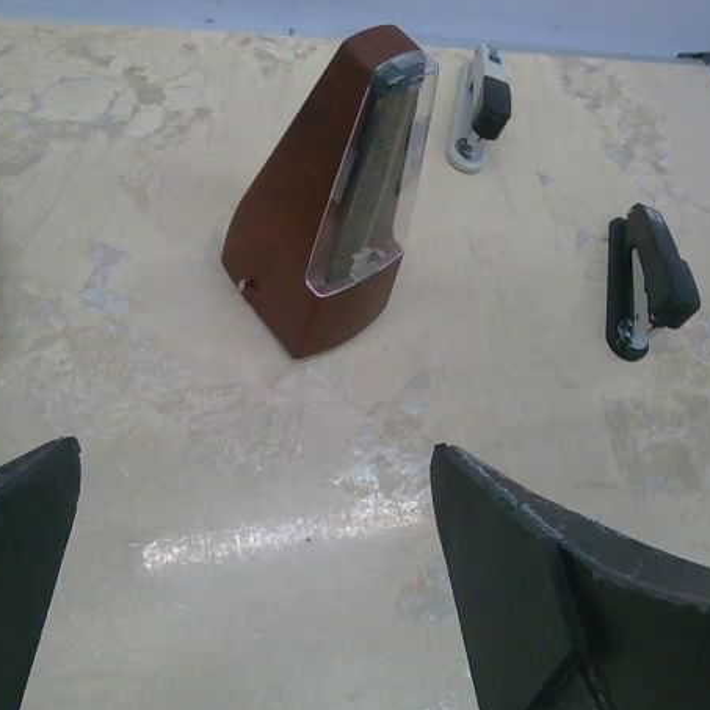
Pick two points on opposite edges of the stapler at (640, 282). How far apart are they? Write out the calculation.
Real span ≈ 7.5 cm
Endpoints: (608, 282), (695, 282)
Apparent span = 695 − 608 = 87 px
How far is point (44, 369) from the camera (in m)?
0.388
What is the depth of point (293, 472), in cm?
39.8
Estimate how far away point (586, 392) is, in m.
0.483
